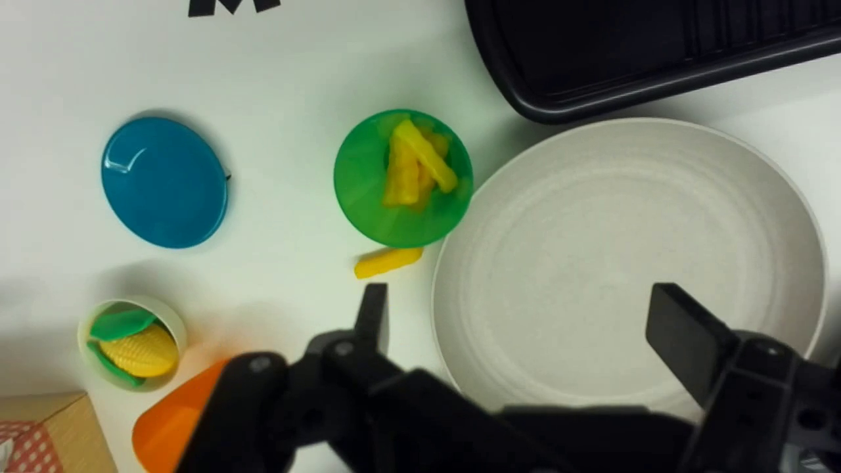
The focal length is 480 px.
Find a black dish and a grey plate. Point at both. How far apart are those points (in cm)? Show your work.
Black dish: at (631, 59), depth ≈ 30.6 cm
Grey plate: at (604, 276), depth ≈ 35.0 cm
Difference in the image plane ≈ 14.2 cm
Depth difference = 35.0 − 30.6 = 4.4 cm
Total distance = √(difference in the image plane² + depth difference²) = √(14.2² + 4.4²) = 14.9 cm
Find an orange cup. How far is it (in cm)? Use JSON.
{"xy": [173, 420], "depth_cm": 35.1}
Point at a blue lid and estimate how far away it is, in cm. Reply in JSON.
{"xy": [163, 184], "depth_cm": 36.1}
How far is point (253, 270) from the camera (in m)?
0.380
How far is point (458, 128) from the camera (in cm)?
33.1
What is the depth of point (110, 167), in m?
0.359
